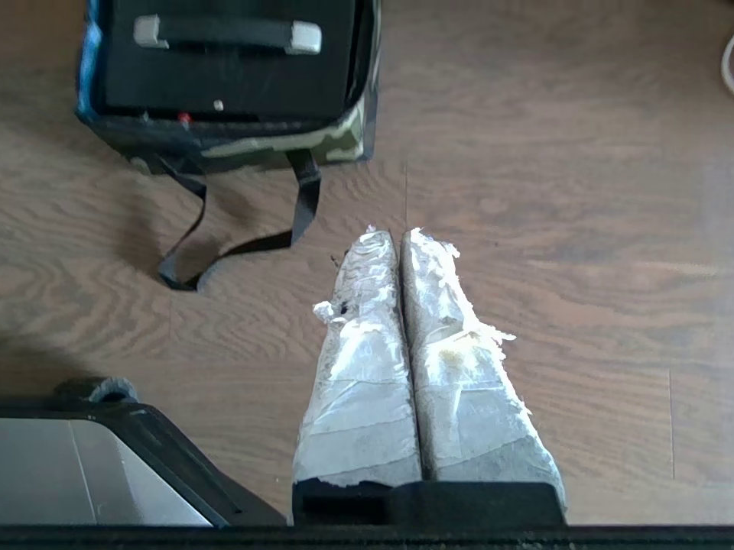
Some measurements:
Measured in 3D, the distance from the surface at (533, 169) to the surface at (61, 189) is 62 centimetres.
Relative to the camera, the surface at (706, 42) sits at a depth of 63 centimetres.
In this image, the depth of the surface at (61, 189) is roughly 65 centimetres.
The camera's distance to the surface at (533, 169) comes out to 63 centimetres.
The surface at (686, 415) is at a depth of 59 centimetres.
